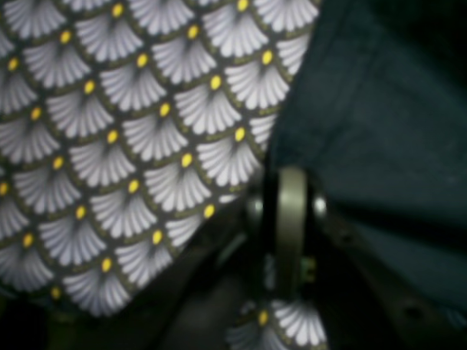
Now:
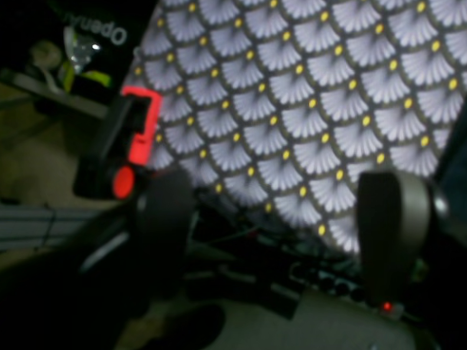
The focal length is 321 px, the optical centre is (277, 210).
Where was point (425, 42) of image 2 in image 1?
[257, 50]
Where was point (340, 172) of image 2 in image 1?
[158, 234]
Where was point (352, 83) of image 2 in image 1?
[164, 106]
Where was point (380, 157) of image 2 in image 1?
[209, 210]
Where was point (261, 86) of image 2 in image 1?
[35, 112]
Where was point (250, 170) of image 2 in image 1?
[28, 238]
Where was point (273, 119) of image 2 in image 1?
[57, 161]
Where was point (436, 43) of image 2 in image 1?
[271, 51]
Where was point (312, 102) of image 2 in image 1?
[111, 134]
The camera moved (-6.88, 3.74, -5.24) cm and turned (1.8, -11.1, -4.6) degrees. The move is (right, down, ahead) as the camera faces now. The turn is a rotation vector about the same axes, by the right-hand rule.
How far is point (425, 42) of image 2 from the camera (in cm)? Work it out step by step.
In image 1: (257, 50)
Lens distortion: small
Corrected for the turn = (257, 50) rotated by (-1.8, 11.1, 4.6) degrees = (332, 62)
Parallax in x = 332 - 425 = -93 px
Pixels from centre = 332 - 277 = 55 px
Depth = (focal length · move right - pixels from centre · move ahead) / parallax = (321 · (-6.88) - 55 · (-5.24)) / (-93) = (-2208.48 - (-288.2)) / (-93) = -1920.28 / (-93) = 20.6 cm
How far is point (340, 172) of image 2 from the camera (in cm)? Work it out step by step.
In image 1: (158, 234)
Lens distortion: small
Corrected for the turn = (158, 234) rotated by (-1.8, 11.1, 4.6) degrees = (223, 236)
Parallax in x = 223 - 340 = -117 px
Pixels from centre = 223 - 277 = -54 px
Depth = (focal length · move right - pixels from centre · move ahead) / parallax = (321 · (-6.88) - (-54) · (-5.24)) / (-117) = (-2208.48 - 282.96) / (-117) = -2491.44 / (-117) = 21.3 cm
